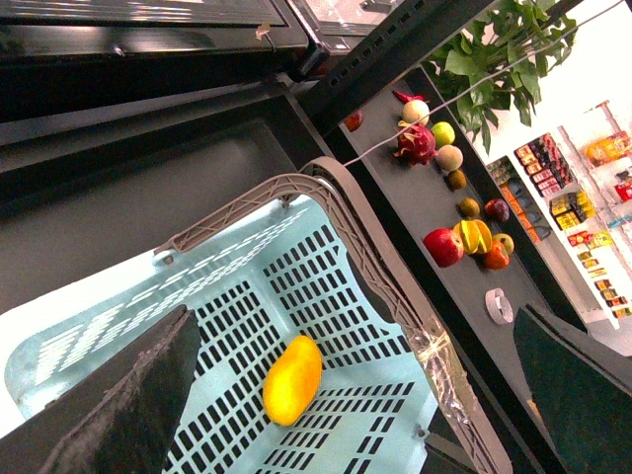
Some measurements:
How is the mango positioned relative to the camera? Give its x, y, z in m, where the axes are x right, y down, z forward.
(-0.029, 0.176, 0.506)
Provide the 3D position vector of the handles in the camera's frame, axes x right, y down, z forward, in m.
(0.039, 0.016, 0.253)
